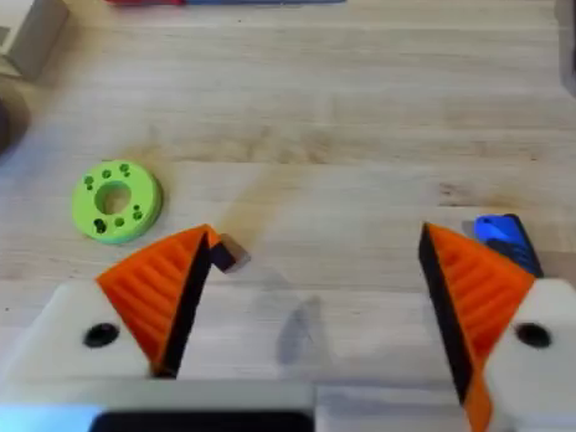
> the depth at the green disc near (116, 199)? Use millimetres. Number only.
496
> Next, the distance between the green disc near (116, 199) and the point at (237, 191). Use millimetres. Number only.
131
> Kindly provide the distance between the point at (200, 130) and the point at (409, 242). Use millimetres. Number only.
263
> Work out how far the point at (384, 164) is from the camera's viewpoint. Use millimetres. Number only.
492
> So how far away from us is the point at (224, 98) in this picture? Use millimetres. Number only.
532
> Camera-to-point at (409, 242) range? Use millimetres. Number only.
463
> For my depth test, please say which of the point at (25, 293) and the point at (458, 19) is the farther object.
point at (458, 19)
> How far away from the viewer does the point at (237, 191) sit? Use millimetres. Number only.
493
